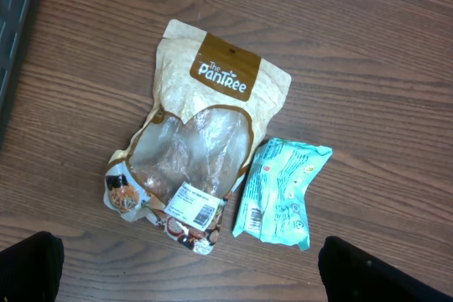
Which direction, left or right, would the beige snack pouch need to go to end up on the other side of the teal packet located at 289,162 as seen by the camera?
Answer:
Right
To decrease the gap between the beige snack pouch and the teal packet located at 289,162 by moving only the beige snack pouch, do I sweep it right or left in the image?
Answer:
Right
